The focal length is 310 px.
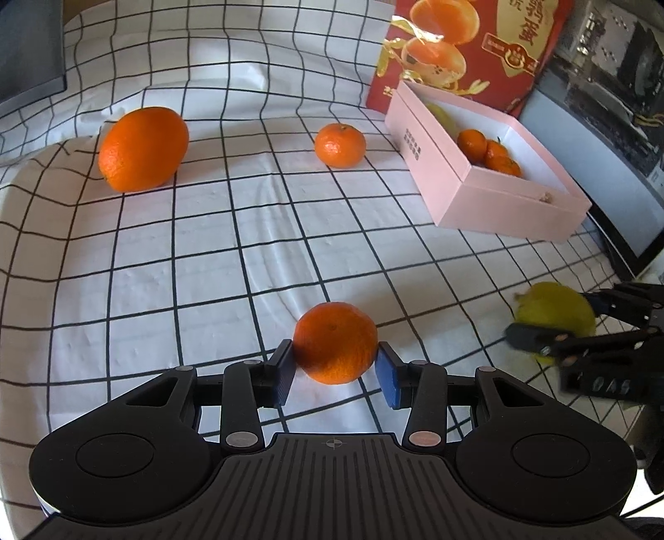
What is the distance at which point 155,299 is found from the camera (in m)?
0.17

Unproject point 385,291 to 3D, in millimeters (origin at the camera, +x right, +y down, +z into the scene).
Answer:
(36, 12, 209)

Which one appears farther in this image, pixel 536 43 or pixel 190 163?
pixel 536 43

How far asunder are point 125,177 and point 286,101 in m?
0.22

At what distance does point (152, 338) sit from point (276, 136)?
23.9cm

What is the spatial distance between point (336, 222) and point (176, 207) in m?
0.13

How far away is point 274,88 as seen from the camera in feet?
1.01

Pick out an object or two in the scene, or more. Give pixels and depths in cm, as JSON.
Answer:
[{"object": "checked cloth", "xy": [208, 249], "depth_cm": 20.0}, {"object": "mandarin", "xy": [335, 348], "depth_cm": 13.0}, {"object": "pink box", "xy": [477, 200], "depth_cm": 23.7}]

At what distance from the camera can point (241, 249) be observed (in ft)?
0.68

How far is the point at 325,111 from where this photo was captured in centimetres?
36.2

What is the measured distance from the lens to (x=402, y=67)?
0.33m

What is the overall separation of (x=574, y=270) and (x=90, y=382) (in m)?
0.44

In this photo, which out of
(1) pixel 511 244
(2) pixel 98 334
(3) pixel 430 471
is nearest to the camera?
(3) pixel 430 471

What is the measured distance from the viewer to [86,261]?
172 mm

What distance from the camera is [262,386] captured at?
0.09m

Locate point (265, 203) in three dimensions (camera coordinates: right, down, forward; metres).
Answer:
(-0.053, -0.055, 0.237)

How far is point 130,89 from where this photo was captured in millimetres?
247

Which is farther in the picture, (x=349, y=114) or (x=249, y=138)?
(x=349, y=114)
